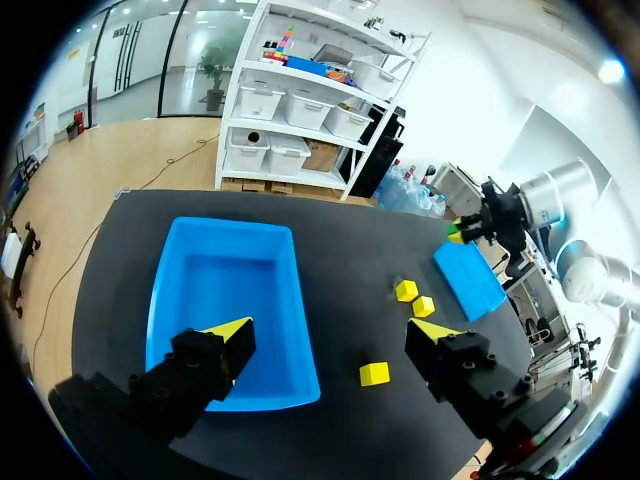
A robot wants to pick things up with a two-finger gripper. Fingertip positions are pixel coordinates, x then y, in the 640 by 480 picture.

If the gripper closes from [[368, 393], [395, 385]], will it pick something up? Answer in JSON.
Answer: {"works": false, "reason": "slips"}

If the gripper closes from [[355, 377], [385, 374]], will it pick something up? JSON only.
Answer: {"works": true}

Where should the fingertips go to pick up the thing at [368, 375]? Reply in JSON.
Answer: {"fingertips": [[352, 355], [387, 394]]}

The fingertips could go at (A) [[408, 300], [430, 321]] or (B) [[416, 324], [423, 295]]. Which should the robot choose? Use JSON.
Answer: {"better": "B", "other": "blocked"}

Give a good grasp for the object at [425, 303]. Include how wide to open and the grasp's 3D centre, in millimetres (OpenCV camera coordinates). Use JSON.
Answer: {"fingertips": [[410, 314], [433, 315]], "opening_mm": 68, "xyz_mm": [182, 139, 370]}

